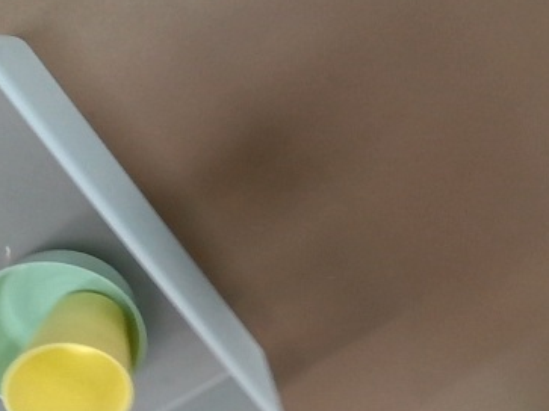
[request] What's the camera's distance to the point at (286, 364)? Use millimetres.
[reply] 488
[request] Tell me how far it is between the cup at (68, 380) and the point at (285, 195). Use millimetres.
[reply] 192
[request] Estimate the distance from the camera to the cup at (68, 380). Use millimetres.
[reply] 373
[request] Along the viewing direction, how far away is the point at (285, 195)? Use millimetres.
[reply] 436
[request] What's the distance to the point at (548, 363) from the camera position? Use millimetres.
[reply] 521
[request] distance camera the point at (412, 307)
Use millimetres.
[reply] 482
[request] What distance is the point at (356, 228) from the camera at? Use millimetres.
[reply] 452
